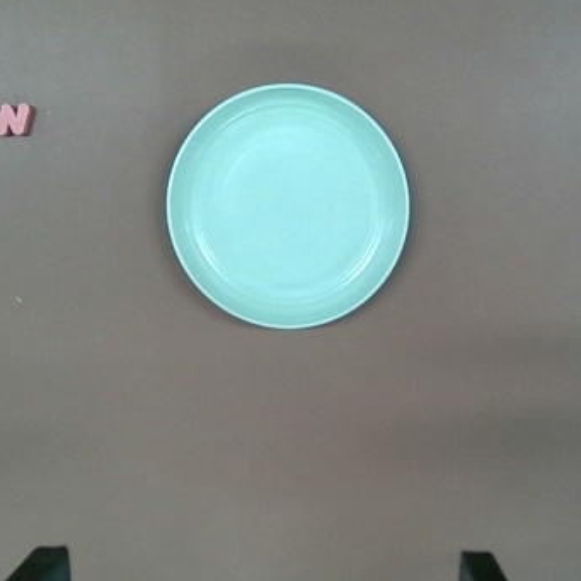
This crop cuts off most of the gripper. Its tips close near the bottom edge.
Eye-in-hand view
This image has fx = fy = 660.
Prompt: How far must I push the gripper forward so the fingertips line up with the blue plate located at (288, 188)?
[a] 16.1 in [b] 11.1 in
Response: a

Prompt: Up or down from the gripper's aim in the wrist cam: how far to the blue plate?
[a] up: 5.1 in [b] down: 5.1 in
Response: a

